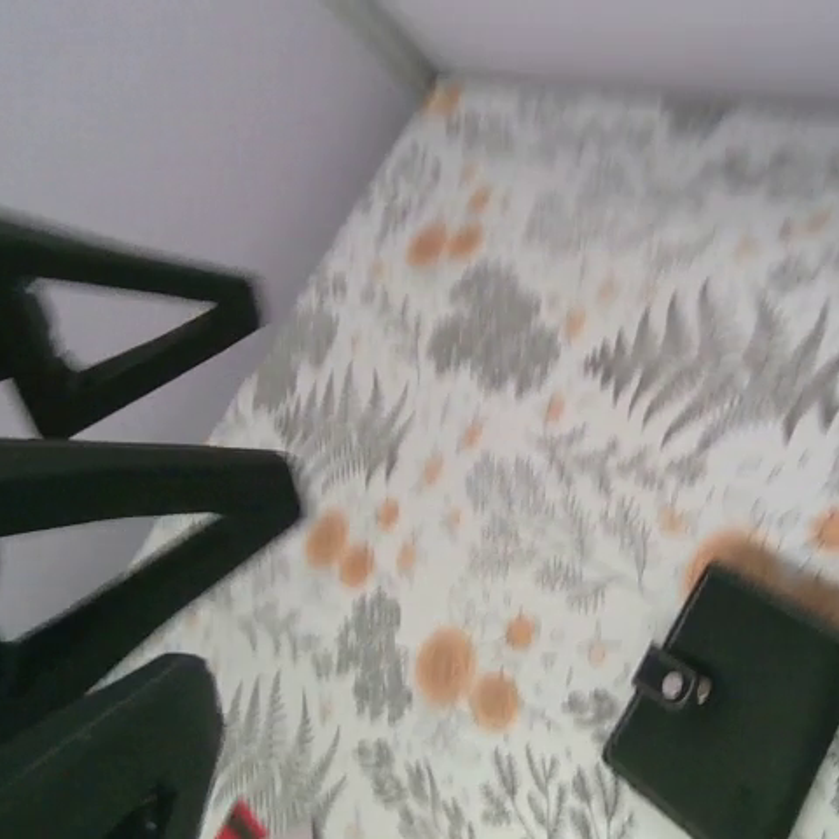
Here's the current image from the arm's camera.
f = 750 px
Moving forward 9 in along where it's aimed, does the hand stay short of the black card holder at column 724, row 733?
No
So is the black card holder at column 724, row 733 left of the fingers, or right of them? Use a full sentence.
Horizontally, the black card holder at column 724, row 733 is offset from the gripper to the right.
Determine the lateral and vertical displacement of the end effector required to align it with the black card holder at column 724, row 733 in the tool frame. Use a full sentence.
To center the black card holder at column 724, row 733 on the tool axis, the gripper moves 2.9 in right and 7.1 in down.
